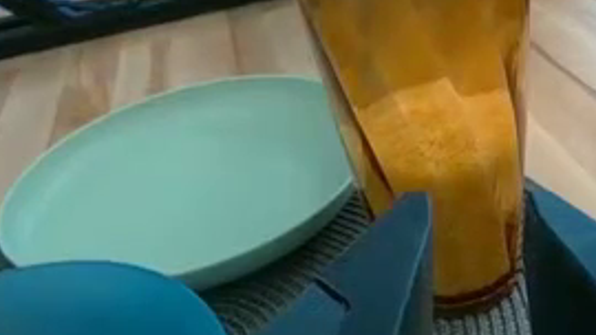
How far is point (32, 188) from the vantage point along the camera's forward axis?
419 millimetres

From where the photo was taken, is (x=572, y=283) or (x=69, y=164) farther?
(x=69, y=164)

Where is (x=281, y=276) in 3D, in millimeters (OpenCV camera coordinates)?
(-6, 49, 340)

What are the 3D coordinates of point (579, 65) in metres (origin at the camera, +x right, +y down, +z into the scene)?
(0.182, -0.066, 0.450)

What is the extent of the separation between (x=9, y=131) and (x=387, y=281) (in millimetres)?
466

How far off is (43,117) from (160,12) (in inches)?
6.91

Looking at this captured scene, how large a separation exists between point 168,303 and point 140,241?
12.4 cm

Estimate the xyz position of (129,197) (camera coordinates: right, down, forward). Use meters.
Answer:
(-0.086, 0.015, 0.403)

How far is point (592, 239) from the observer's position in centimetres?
8.5

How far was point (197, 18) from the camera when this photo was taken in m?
0.63

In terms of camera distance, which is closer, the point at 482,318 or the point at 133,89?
the point at 482,318

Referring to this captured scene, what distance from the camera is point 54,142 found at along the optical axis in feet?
1.59

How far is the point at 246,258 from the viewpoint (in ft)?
1.08

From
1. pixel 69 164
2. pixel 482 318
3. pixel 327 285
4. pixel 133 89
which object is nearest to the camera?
pixel 327 285

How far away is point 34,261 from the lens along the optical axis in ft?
1.21

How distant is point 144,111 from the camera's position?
0.48 m

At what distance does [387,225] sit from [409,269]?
0.01 metres

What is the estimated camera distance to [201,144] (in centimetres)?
43.4

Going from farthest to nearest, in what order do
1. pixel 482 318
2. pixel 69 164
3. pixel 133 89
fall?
pixel 133 89 > pixel 69 164 > pixel 482 318

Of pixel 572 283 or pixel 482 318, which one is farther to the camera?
pixel 482 318

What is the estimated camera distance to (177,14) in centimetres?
64.6

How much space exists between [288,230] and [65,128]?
0.728 ft
